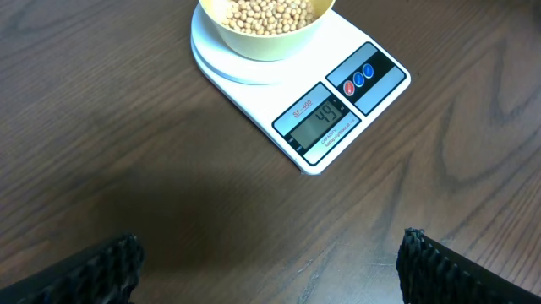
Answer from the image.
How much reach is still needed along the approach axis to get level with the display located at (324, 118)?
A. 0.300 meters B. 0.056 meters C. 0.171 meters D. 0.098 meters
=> C. 0.171 meters
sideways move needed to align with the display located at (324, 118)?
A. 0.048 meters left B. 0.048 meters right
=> B. 0.048 meters right
